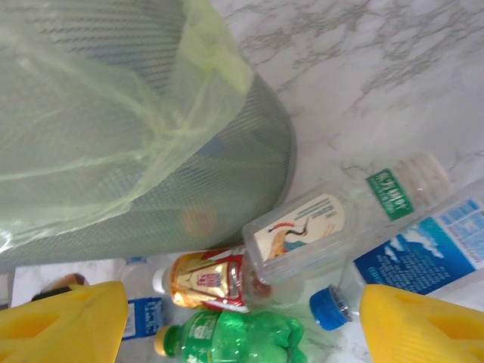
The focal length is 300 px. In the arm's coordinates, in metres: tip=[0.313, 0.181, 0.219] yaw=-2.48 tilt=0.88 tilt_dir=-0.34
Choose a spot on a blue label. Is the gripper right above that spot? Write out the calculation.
Blue label: at (439, 249)
Where the gripper would land: (358, 281)
Gap right in the image ≈ 0.053 m
Gap up in the image ≈ 0.021 m
Image right, in the arm's axes = (cos(yaw), sin(yaw)) = (cos(-2.48), sin(-2.48)) = (-0.789, -0.614)
Image up, in the arm's axes = (-sin(yaw), cos(yaw)) = (0.614, -0.789)
Move = gap right * image right + gap up * image up = 0.053 * (-0.789, -0.614) + 0.021 * (0.614, -0.789) = (-0.029, -0.049) m
New position = tip + move = (0.313, 0.181) + (-0.029, -0.049) = (0.284, 0.132) m
Distance to move = sqrt((-0.029)^2 + (-0.049)^2) = 0.057 m
Lined up (within 0.02 m)? 0.057 >= 0.02, so no
